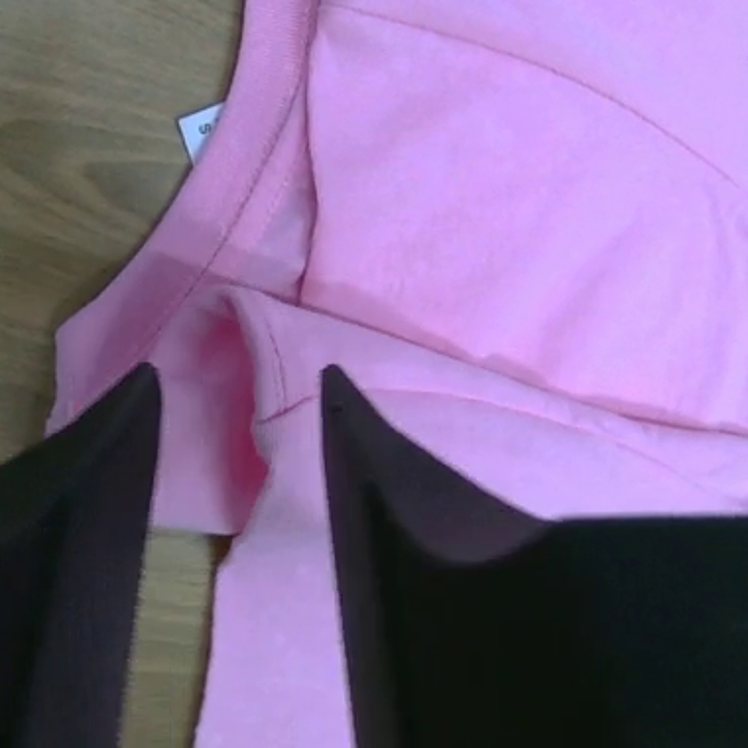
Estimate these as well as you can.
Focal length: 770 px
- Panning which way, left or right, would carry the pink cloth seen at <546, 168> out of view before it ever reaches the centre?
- left
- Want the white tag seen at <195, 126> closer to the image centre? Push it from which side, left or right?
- left
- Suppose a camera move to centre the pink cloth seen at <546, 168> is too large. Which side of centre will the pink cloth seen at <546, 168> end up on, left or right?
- left
